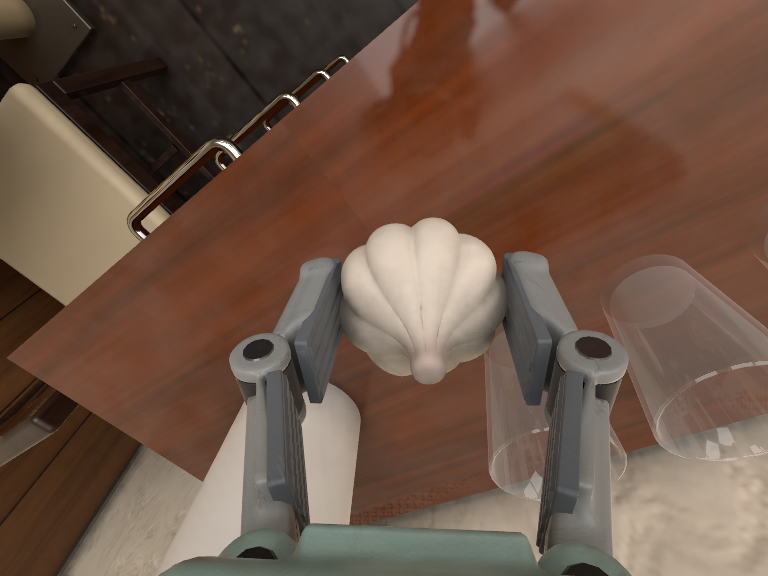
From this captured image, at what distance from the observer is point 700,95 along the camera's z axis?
0.201 meters

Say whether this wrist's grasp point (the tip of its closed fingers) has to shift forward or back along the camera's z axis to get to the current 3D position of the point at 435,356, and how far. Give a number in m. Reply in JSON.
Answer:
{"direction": "back", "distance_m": 0.028}

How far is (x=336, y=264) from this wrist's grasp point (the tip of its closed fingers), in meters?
0.031

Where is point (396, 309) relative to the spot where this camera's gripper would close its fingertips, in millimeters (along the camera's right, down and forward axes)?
(-9, 0, -19)

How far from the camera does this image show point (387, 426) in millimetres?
370

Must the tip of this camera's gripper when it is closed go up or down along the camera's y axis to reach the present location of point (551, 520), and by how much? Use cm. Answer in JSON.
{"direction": "down", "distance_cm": 3.6}

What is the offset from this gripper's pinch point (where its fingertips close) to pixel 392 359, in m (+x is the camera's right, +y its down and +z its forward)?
(-0.010, 0.016, -0.007)

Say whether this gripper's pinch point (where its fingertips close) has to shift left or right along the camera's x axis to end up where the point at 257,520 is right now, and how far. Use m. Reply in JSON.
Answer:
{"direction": "left", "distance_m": 0.036}

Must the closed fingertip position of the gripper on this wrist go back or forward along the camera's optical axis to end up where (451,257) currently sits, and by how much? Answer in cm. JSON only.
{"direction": "back", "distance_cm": 1.9}

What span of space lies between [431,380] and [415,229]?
45 millimetres

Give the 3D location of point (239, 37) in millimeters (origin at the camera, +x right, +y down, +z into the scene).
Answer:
(-350, -606, 999)

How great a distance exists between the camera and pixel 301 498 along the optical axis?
0.086m

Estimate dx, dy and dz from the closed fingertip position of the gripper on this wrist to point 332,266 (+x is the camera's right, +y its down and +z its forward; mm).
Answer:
(-29, -13, 1)

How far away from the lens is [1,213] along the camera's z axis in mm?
814

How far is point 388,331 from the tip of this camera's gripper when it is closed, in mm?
20

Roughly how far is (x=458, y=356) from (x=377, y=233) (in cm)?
4.5

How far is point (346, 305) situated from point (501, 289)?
4.9cm

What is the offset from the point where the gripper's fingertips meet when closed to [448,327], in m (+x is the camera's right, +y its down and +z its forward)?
(0.006, 0.005, -0.020)

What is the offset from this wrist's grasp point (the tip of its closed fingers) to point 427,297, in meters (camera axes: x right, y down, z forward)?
(0.000, -0.003, -0.021)

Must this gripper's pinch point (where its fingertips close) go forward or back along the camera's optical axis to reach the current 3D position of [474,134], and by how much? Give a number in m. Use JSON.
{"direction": "forward", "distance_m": 0.084}
